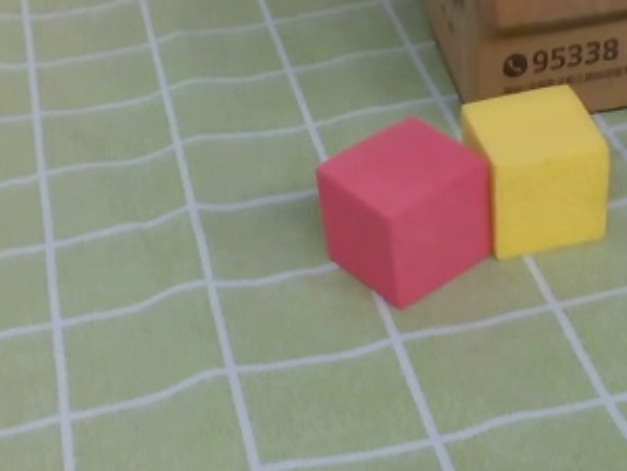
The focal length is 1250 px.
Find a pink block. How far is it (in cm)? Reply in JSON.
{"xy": [407, 209], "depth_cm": 37.3}
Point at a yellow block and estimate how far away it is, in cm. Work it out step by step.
Pixel: (546, 151)
Edges: (526, 93), (559, 246)
Size in the image = sqrt((559 - 526)^2 + (246 - 93)^2) = 157 px
Real size ≈ 5.1 cm
Depth = focal length * real size / size in the image = 1250 * 5.1 / 157 = 40.6 cm
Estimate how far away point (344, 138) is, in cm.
47.2
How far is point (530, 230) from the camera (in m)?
0.404
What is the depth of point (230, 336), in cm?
39.0
